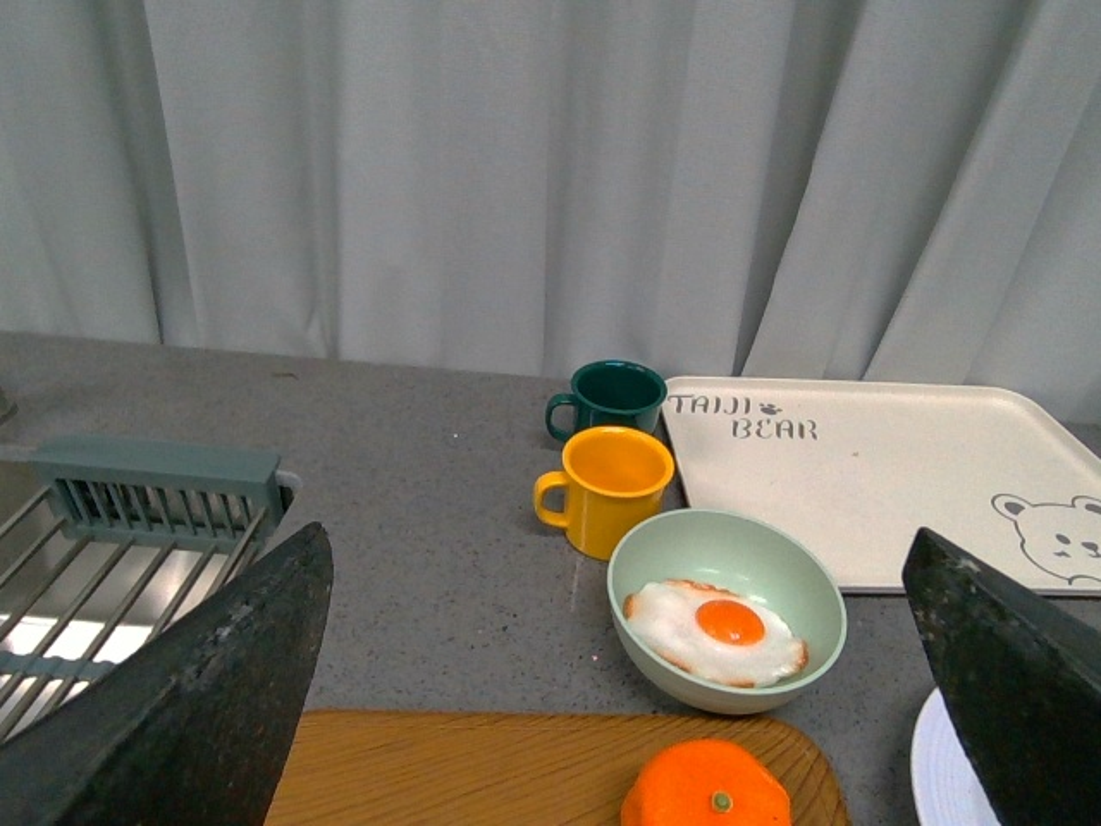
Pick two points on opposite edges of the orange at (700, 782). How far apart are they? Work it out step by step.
Physical span ≈ 6.1 cm
Endpoints: (635, 782), (780, 782)
Span in pixels = 780 - 635 = 145 px
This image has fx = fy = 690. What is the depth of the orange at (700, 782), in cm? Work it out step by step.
Distance from the camera = focal length · physical span / span in pixels = 690 · 6.1 / 145 = 29.0 cm
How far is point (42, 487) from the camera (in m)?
0.559
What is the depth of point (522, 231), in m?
0.611
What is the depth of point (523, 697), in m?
0.387
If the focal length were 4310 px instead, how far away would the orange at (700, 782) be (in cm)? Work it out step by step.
Distance from the camera = focal length · physical span / span in pixels = 4310 · 6.1 / 145 = 181.3 cm
